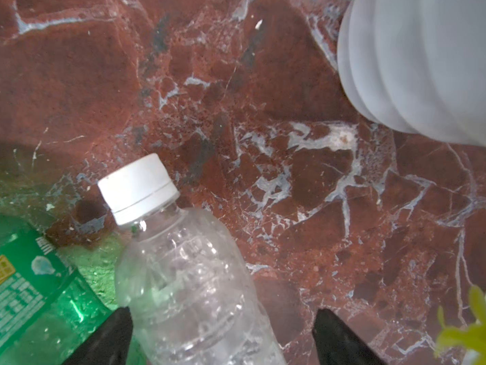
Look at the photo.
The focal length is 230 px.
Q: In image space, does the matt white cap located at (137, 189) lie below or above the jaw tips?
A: Above
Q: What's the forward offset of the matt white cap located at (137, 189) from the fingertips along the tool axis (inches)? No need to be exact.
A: 1 in
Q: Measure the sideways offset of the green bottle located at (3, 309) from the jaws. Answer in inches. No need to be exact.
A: 3 in to the left
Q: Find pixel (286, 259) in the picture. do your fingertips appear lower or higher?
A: Lower
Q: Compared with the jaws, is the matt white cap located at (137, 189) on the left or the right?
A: Left
